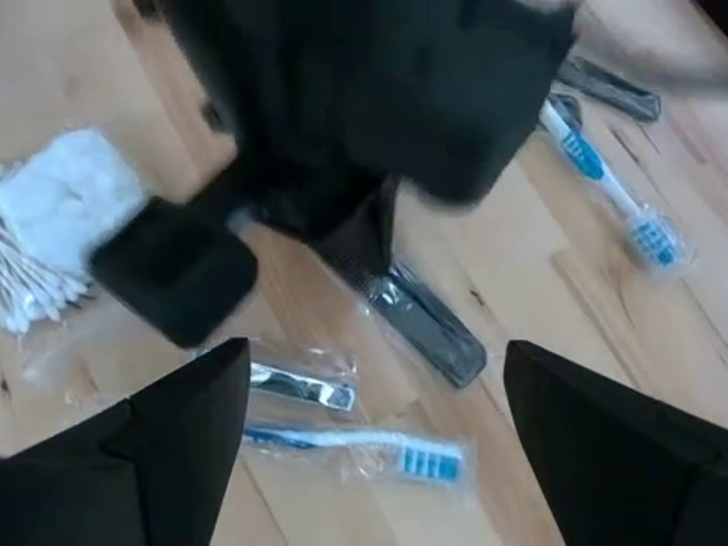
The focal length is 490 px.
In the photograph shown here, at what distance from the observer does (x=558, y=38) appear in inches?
4.51

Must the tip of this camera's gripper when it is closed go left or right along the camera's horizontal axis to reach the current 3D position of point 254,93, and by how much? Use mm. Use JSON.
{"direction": "left", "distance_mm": 35}

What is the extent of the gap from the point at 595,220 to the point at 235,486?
0.25m

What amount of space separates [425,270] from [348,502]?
0.12m

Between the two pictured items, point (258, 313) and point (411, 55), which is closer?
point (411, 55)

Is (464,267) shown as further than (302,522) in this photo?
Yes

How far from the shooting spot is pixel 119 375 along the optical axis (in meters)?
0.22

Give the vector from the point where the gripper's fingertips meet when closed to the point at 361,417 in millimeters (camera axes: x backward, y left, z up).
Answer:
(-127, 5, -51)

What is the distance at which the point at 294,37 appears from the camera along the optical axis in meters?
0.12

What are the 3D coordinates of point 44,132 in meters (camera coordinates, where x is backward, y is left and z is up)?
(-0.241, 0.164, 0.072)

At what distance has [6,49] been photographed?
24.9 centimetres

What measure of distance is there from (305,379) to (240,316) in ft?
0.14

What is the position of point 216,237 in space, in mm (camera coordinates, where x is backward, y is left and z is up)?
(-135, 41, 10)

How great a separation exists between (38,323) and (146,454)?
19.6 cm

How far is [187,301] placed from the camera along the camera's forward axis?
12.8 centimetres

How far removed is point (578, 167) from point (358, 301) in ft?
0.55

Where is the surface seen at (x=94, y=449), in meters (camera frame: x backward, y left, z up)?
(-0.057, 0.033, -0.021)

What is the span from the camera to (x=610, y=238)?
30.5 cm

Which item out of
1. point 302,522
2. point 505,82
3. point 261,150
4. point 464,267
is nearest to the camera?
point 505,82

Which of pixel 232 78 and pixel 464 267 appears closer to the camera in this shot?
pixel 232 78

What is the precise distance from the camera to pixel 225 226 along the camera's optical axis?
140 millimetres

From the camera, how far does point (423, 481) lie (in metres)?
0.23

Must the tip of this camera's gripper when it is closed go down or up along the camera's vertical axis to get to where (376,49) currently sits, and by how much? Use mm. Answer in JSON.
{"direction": "up", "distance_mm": 72}

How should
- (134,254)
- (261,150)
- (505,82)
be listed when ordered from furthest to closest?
(261,150) → (134,254) → (505,82)

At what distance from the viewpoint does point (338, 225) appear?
6.53 inches

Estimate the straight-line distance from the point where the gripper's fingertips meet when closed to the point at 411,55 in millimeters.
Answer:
69

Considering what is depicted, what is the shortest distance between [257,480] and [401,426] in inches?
2.84
